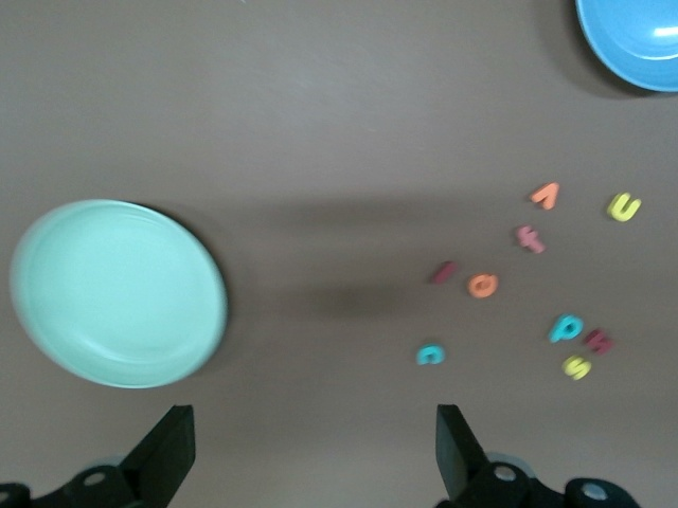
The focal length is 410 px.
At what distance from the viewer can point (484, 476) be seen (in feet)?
0.342

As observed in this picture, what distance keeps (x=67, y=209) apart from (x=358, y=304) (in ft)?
0.966

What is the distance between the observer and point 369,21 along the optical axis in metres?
0.360

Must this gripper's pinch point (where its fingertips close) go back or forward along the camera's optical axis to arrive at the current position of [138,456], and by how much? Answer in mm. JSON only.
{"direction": "back", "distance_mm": 49}

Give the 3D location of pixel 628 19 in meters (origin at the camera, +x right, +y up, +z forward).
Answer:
(0.252, 0.211, 0.359)

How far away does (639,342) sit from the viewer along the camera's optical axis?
0.452 metres

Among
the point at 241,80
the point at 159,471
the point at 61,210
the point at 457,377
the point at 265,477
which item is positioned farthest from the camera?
the point at 265,477

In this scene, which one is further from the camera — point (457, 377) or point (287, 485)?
point (287, 485)

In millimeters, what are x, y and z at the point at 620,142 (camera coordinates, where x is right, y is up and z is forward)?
(268, 112, 392)

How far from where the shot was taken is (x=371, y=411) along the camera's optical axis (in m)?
0.471

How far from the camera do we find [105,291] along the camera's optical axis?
0.419m

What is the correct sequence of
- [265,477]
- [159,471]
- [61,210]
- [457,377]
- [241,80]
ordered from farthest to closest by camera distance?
1. [265,477]
2. [457,377]
3. [61,210]
4. [241,80]
5. [159,471]

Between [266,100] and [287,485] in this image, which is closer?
[266,100]

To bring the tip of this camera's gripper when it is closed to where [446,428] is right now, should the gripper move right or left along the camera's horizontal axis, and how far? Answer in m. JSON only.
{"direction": "right", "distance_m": 0.044}

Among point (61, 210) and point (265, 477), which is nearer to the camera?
point (61, 210)

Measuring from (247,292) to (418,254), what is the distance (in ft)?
0.597

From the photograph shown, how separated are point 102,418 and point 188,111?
0.359 m

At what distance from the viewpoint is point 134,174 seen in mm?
393

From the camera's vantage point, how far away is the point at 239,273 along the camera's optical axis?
423 millimetres

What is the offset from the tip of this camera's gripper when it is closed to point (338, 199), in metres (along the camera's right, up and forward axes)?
(0.007, 0.120, 0.240)

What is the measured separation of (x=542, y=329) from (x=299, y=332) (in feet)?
0.871

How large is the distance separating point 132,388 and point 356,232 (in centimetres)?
30.7

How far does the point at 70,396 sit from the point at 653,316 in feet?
2.144

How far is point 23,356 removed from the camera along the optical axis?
44.5 centimetres

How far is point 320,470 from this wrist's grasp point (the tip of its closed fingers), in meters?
0.383

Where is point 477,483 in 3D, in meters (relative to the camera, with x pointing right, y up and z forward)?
(0.034, -0.056, 0.102)

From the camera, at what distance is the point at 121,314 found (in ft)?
1.399
